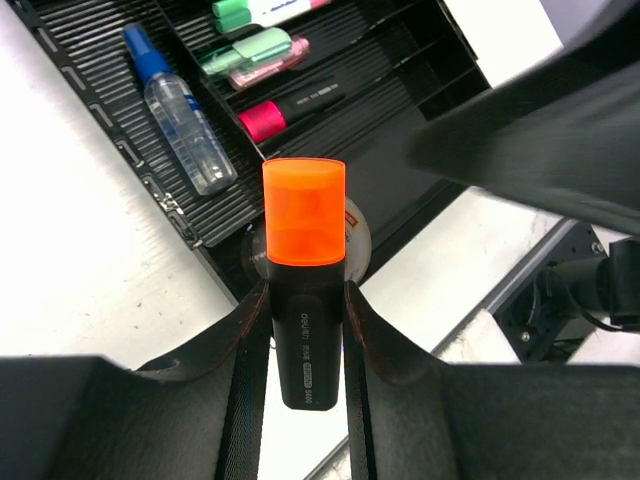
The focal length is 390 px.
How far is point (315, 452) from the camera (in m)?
0.317
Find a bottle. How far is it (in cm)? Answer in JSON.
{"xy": [174, 107], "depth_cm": 27.6}
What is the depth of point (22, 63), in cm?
27.0
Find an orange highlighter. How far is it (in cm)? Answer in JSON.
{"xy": [305, 189], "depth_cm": 11.5}
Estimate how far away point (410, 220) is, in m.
0.376
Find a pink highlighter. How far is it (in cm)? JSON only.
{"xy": [241, 79], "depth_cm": 31.3}
